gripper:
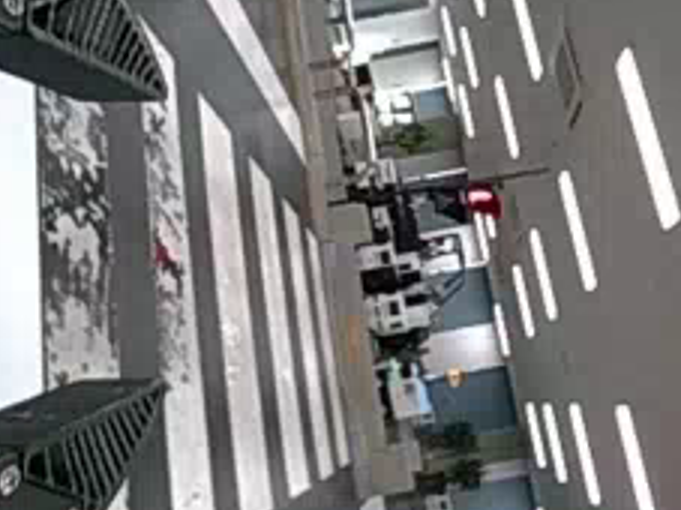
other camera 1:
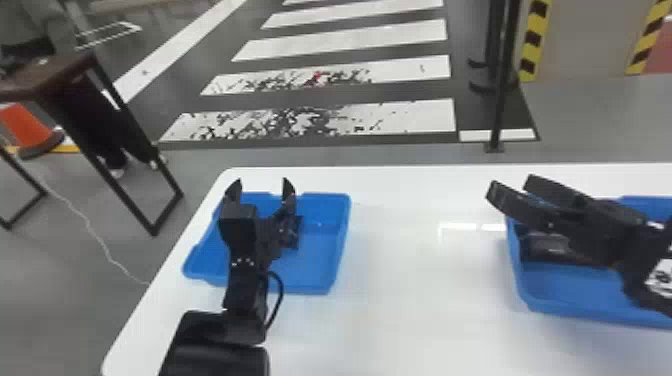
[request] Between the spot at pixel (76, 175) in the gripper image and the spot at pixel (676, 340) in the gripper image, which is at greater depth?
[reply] the spot at pixel (676, 340) in the gripper image
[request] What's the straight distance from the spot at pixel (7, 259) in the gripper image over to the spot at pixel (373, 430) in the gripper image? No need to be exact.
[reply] 22 feet
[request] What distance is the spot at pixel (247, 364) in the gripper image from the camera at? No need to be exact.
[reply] 11 feet
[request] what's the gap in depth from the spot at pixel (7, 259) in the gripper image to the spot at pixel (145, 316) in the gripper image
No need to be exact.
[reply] 6 feet
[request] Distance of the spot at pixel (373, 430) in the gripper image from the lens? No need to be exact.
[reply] 22 feet
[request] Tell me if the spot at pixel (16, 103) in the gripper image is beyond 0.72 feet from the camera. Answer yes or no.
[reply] yes
